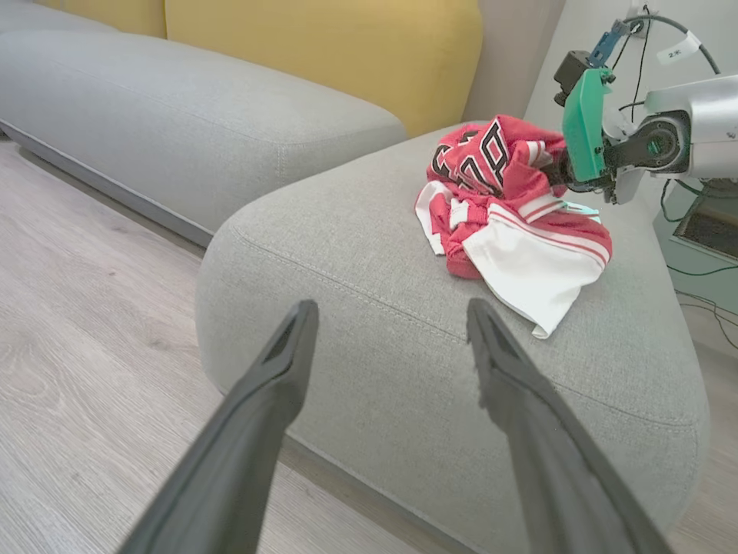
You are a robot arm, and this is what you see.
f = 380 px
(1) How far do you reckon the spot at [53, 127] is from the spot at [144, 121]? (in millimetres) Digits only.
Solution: 391
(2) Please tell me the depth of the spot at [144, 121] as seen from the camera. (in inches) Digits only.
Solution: 31.2
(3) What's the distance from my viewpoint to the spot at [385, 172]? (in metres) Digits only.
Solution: 0.556
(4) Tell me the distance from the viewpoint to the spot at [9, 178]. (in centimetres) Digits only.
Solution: 106.4
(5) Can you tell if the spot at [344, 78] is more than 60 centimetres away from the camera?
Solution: yes
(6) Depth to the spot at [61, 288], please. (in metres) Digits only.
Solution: 0.766
